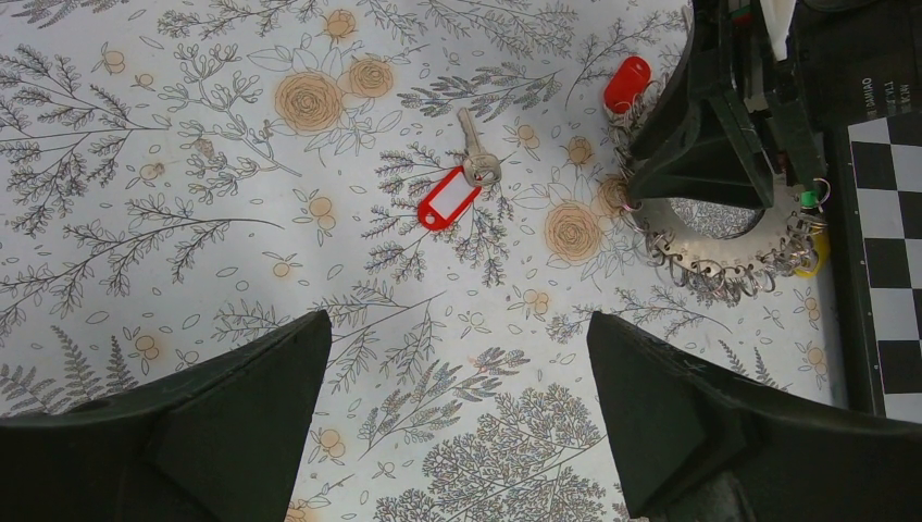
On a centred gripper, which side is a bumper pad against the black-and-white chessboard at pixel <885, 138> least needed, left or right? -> Left.
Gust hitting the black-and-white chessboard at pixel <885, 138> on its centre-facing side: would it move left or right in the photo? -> Right.
